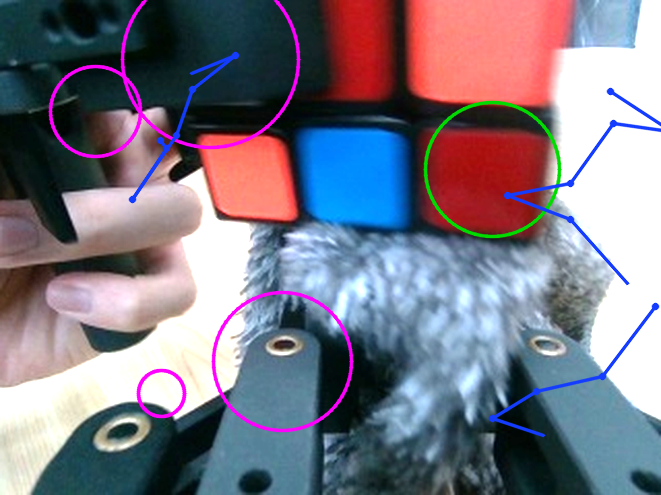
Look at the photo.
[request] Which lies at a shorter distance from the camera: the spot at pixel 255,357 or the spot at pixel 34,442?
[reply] The spot at pixel 255,357
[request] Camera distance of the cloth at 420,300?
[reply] About 67 mm
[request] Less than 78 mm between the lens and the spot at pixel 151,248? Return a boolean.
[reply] False
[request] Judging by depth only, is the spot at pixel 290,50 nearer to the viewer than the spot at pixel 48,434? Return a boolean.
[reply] True
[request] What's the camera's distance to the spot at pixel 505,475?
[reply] About 68 mm
